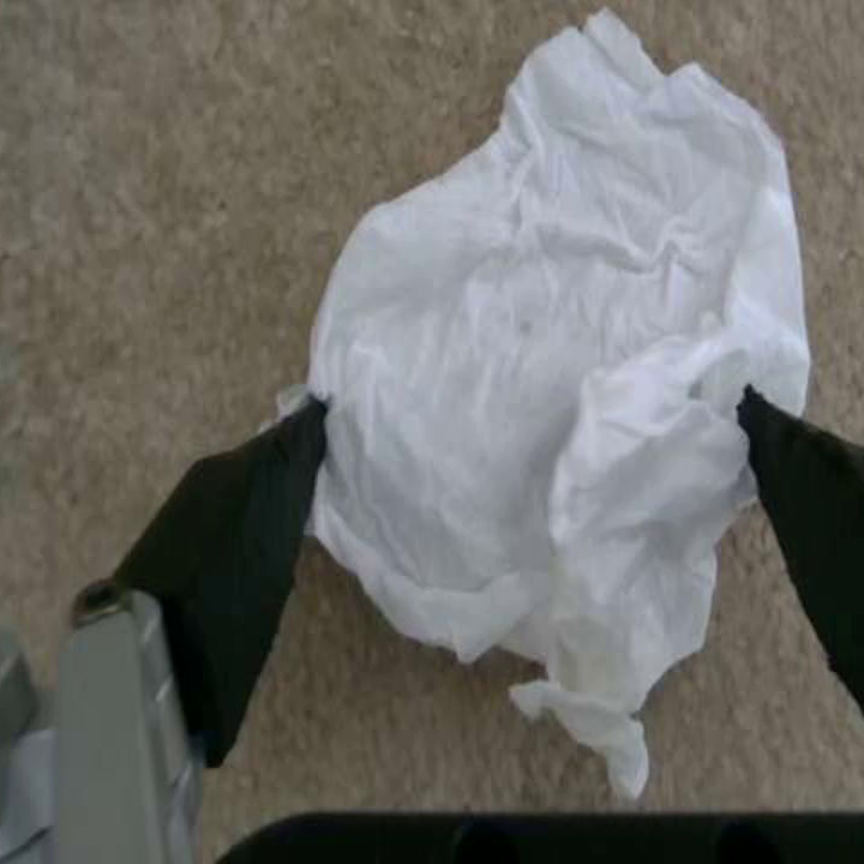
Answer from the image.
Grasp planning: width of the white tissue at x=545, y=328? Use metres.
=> 0.095
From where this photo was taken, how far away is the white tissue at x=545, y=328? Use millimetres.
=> 135
